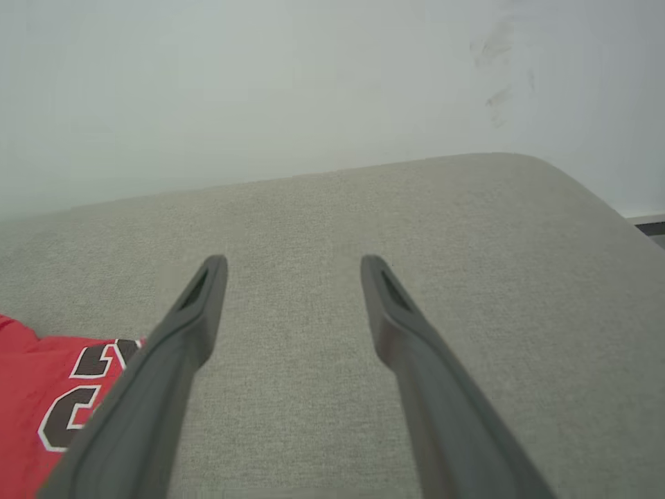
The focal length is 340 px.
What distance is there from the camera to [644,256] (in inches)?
12.66

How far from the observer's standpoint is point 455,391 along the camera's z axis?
6.7cm

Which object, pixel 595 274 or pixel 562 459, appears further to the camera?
pixel 595 274

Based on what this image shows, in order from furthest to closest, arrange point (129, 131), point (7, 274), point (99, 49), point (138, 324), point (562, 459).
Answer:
point (129, 131)
point (99, 49)
point (7, 274)
point (138, 324)
point (562, 459)

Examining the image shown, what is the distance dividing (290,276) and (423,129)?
44.7cm

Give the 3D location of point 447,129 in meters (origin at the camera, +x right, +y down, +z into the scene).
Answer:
(0.205, -0.217, 0.633)

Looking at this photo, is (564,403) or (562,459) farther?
(564,403)

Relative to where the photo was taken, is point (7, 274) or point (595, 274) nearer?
point (595, 274)

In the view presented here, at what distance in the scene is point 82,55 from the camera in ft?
1.618

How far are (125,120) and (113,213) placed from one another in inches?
8.70

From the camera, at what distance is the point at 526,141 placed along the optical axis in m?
0.658

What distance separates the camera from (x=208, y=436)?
21.1 cm

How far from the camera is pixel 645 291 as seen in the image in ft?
0.949

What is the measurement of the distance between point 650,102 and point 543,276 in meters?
0.580

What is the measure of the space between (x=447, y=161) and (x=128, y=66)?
0.527 meters

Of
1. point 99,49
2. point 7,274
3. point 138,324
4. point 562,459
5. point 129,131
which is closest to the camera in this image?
point 562,459

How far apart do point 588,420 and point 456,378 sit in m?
0.213

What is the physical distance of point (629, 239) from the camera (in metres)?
0.339

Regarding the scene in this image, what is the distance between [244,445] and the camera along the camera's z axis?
0.208 metres

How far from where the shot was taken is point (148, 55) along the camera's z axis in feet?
1.662

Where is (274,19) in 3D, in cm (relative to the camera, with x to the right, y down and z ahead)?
(-8.8, -35.2, 50.1)

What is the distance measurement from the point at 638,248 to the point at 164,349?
408 millimetres

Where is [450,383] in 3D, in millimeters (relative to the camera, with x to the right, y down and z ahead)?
(23, 26, 68)
